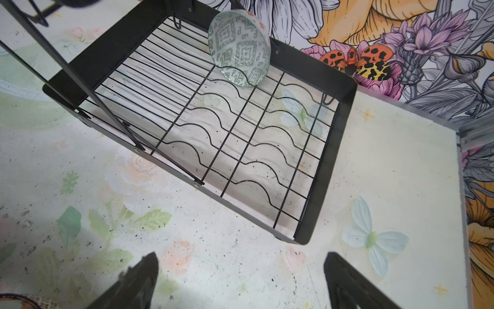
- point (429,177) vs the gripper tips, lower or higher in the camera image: higher
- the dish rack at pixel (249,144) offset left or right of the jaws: right 1.6 centimeters
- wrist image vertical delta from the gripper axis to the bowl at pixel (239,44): up 13.0 centimeters
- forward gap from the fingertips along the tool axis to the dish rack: 21.6 centimeters
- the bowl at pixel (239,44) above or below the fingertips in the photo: above
